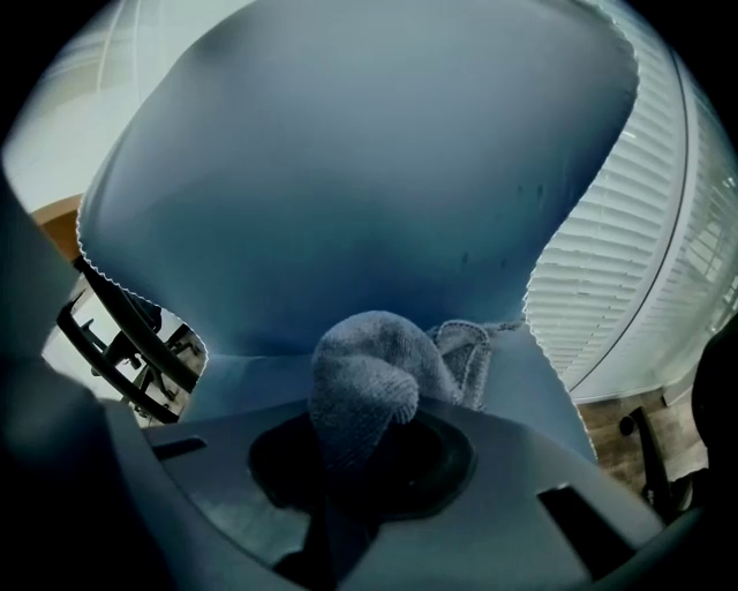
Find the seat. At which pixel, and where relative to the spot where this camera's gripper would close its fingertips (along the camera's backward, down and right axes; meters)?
(519, 381), offset (0.018, 0.000, 0.107)

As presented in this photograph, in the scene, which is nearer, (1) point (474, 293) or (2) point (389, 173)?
(2) point (389, 173)

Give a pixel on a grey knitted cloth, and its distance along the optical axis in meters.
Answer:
[366, 384], 0.073 meters

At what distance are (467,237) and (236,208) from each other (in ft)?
0.42

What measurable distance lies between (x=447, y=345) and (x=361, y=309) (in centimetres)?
6.7

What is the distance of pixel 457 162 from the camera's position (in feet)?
0.21

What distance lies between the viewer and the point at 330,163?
66 millimetres

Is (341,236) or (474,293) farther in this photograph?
(474,293)

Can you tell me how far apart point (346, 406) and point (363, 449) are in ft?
0.07

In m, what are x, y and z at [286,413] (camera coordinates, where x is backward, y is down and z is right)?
(-0.070, 0.054, -0.039)

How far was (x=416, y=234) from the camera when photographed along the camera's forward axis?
0.09 meters

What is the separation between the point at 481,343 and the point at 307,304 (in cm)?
13.0

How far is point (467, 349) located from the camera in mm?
116

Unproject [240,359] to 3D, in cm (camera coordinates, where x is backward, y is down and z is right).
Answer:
(-15.8, 6.3, -13.9)

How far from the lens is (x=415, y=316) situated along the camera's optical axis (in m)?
0.12

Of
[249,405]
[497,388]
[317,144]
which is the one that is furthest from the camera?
[249,405]

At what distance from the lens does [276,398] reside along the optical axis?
12.4cm

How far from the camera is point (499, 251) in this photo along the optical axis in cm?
8.8

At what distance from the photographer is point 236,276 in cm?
10.3
